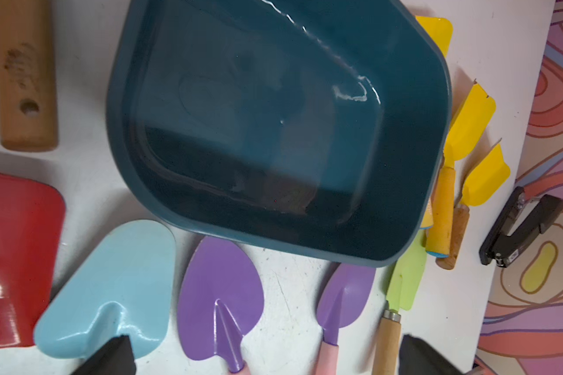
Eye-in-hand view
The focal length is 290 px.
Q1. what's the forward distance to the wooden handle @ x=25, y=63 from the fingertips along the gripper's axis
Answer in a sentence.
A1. The approach depth from the fingertips to the wooden handle @ x=25, y=63 is about 7.2 centimeters.

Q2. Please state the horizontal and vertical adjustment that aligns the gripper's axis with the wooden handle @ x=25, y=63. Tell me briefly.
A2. Go 10.2 centimeters left and 7.6 centimeters up.

